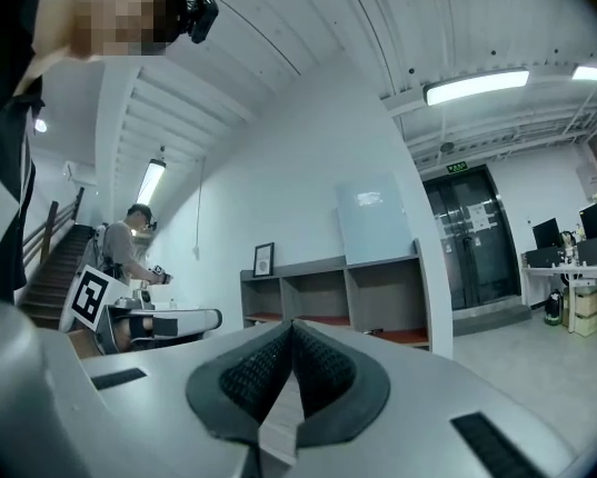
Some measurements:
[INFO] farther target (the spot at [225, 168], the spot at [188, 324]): spot at [225, 168]
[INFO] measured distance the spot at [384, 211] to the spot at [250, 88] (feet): 5.3
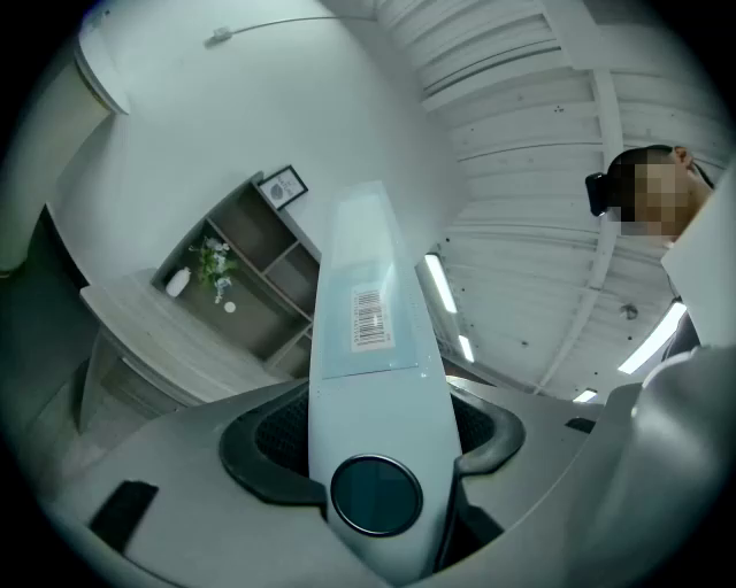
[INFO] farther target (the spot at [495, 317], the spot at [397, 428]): spot at [495, 317]
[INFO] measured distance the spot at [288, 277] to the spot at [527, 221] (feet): 6.7
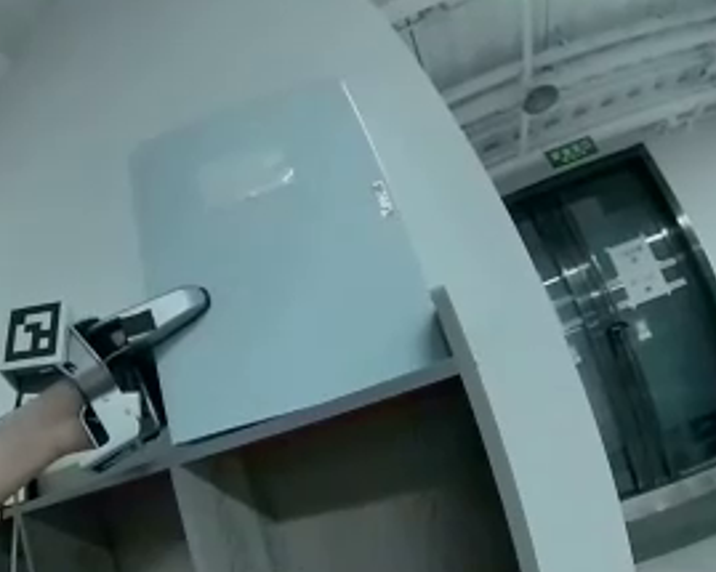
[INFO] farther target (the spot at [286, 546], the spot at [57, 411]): spot at [286, 546]
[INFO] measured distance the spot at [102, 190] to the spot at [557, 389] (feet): 2.5
